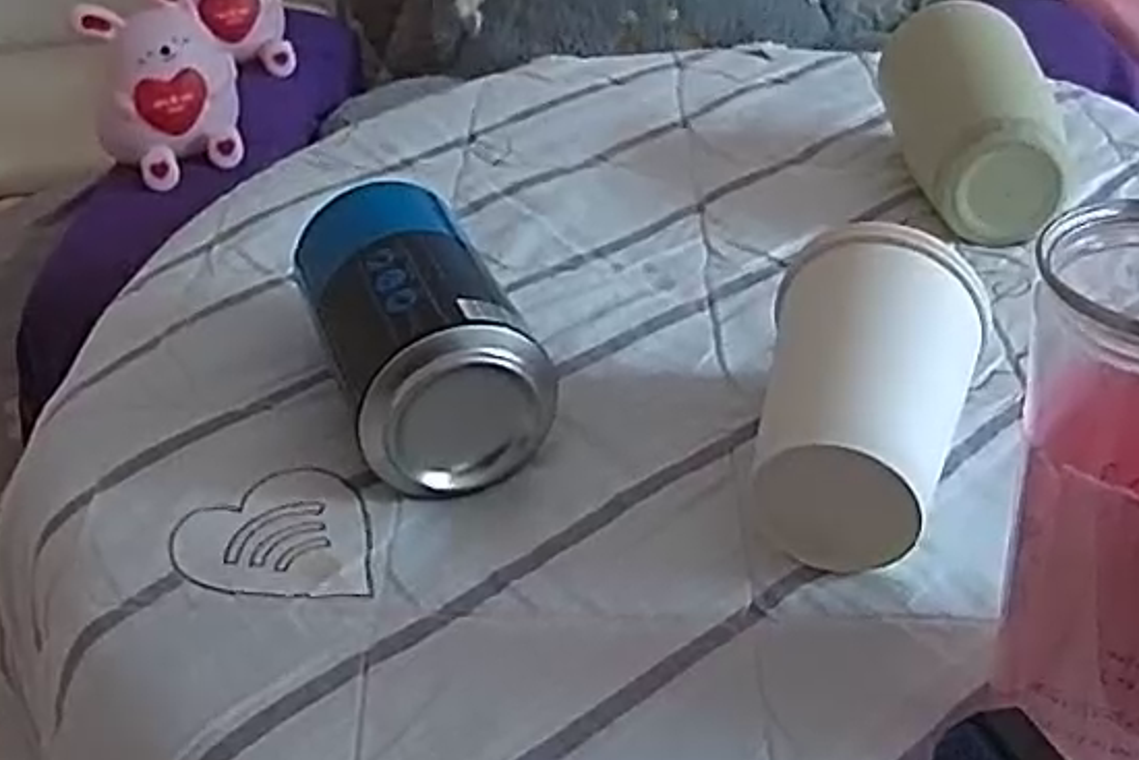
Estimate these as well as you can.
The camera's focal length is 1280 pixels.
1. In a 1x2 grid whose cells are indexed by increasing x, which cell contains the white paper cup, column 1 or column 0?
Column 1.
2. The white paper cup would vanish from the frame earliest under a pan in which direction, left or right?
Left.
